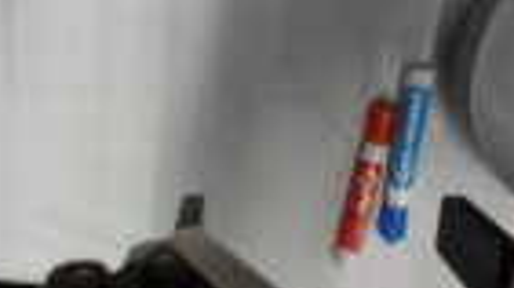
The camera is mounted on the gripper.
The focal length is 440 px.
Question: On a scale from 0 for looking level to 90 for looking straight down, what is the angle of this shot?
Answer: approx. 74 degrees

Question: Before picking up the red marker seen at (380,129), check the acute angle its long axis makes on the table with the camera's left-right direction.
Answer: approx. 79 degrees

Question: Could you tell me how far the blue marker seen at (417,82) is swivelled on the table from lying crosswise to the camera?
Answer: approx. 84 degrees

